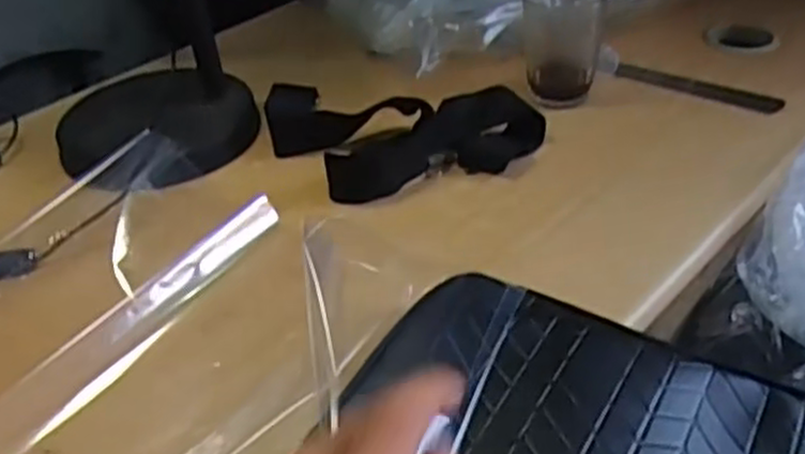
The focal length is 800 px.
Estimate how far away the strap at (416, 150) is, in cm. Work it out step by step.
Edges: (270, 135), (544, 139)
Real span ~ 22.0 cm
Span in pixels = sqrt((544 - 270)**2 + (139 - 135)**2) = 274 px
Depth = focal length * real span / span in pixels = 800 * 22.0 / 274 = 64.2 cm
